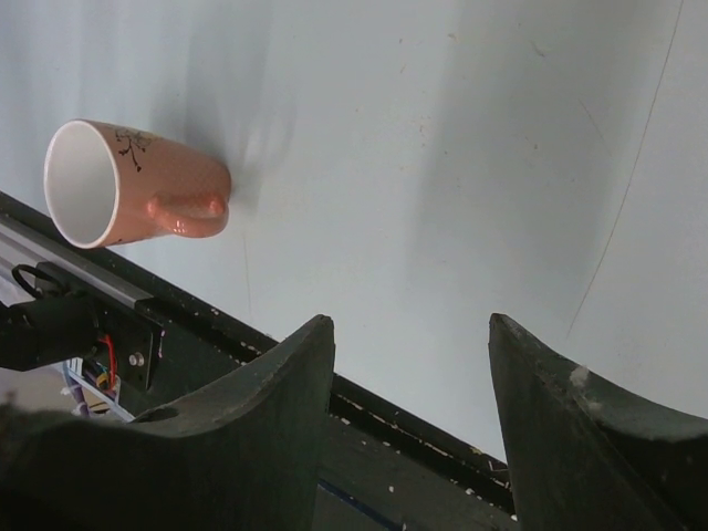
> For a two-finger grasp, how wide is the mug?
73 millimetres
> How much distance separates the camera from the mug?
298 millimetres
